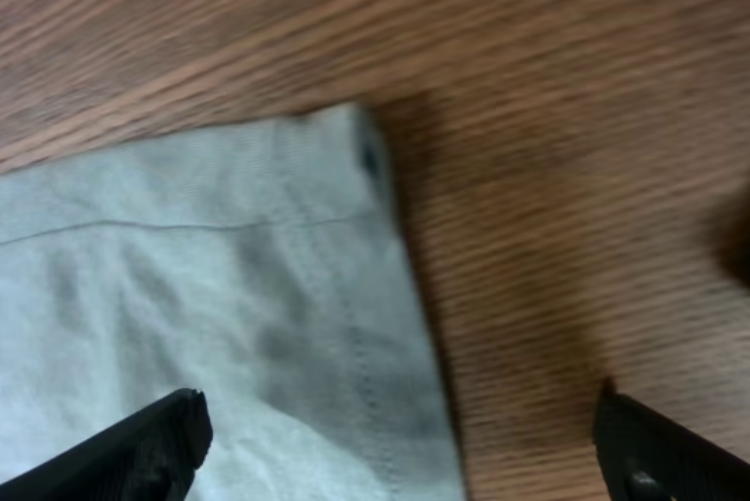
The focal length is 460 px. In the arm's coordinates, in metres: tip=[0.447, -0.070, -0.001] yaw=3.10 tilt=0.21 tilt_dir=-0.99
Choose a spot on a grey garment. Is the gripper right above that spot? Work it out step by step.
Grey garment: at (182, 260)
Spot straight below the gripper: (406, 390)
Gap right in the image ≈ -0.051 m
Gap up in the image ≈ 0.028 m
Image right, in the arm's axes = (cos(yaw), sin(yaw)) = (cos(3.10), sin(3.10)) = (-0.999, 0.042)
Image up, in the arm's axes = (-sin(yaw), cos(yaw)) = (-0.042, -0.999)
Move = gap right × image right + gap up × image up = -0.051 × (-0.999, 0.042) + 0.028 × (-0.042, -0.999) = (0.050, -0.030) m
Goal = tip + move = (0.447, -0.070) + (0.050, -0.030) = (0.497, -0.100) m
Length of the move = √(0.050² + (-0.030)²) = 0.058 m
Lined up (within 0.02 m)? 0.058 ≥ 0.02, so no
